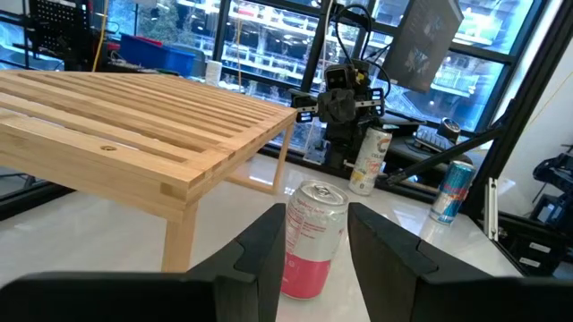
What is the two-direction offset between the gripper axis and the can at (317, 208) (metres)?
0.015 m to the right / 0.073 m down
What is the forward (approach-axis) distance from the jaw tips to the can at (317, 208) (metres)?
0.138 m
